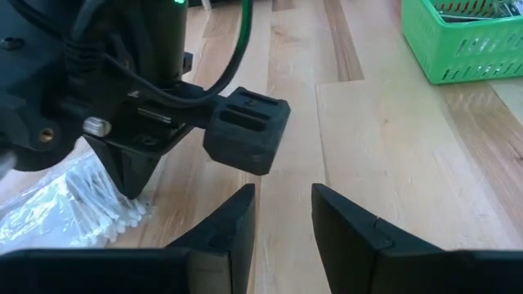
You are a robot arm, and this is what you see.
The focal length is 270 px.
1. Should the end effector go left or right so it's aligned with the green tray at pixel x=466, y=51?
Right.
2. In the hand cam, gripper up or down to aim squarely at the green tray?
Up.
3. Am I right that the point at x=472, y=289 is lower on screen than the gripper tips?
Yes.
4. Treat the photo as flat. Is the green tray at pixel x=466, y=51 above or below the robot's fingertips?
Above.
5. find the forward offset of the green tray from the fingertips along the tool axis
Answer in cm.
Around 9.7 cm.
